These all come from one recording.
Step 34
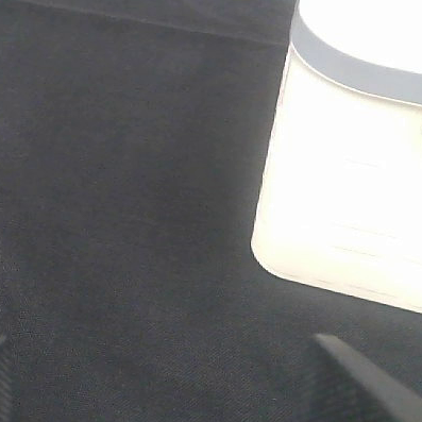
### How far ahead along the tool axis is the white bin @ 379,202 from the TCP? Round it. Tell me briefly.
0.21 metres forward.

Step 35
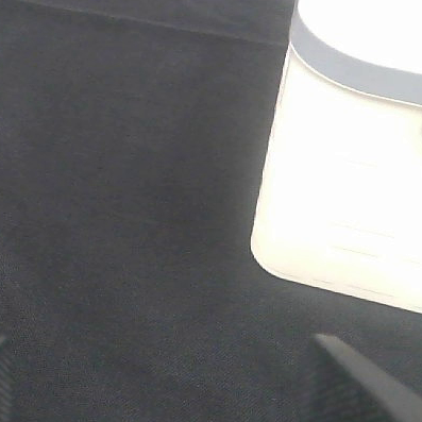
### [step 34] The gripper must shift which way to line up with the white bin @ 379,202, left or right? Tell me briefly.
I'd say right.

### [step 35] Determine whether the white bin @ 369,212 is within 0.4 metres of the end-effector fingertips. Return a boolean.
true

